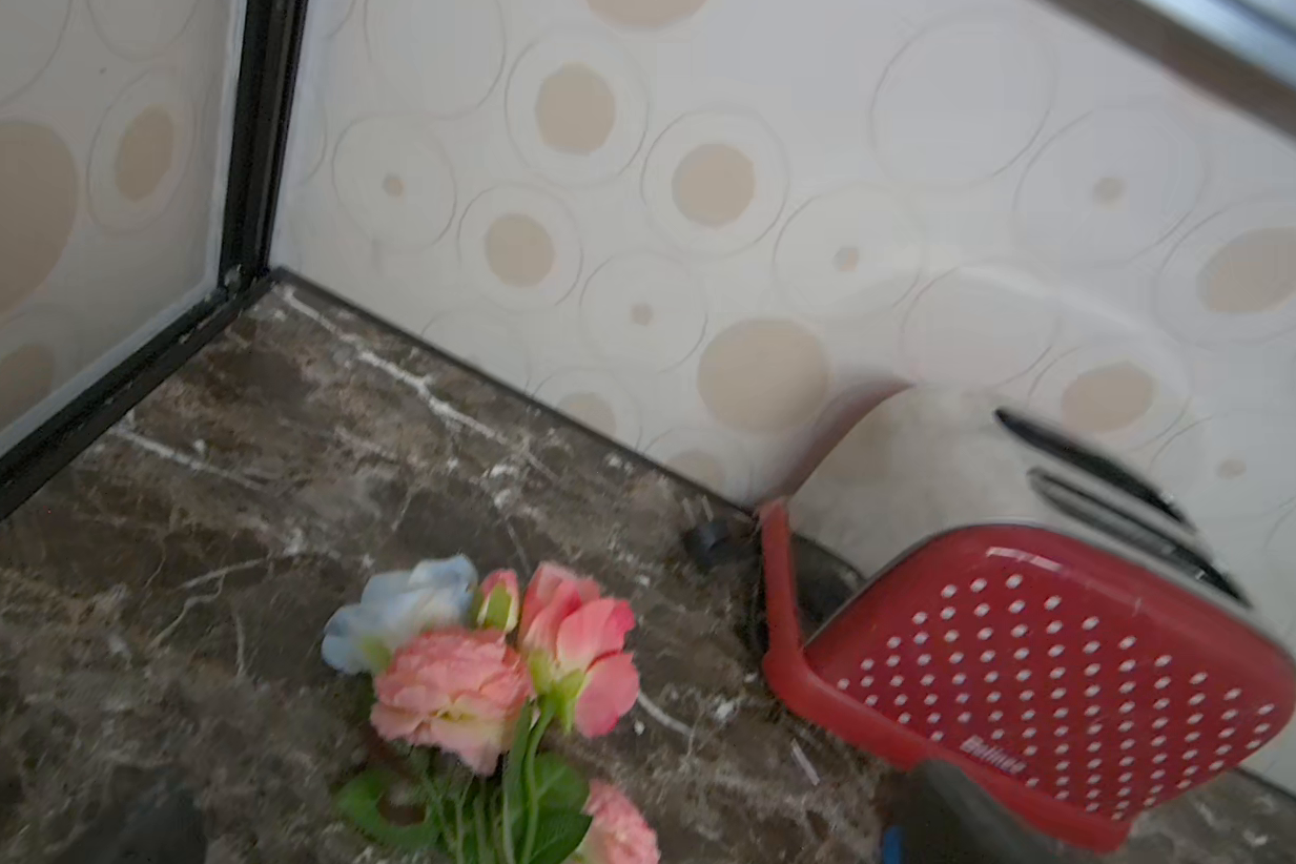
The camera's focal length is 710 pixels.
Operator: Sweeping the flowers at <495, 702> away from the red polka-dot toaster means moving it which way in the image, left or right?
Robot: left
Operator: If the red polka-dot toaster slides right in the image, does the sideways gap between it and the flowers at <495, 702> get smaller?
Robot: no
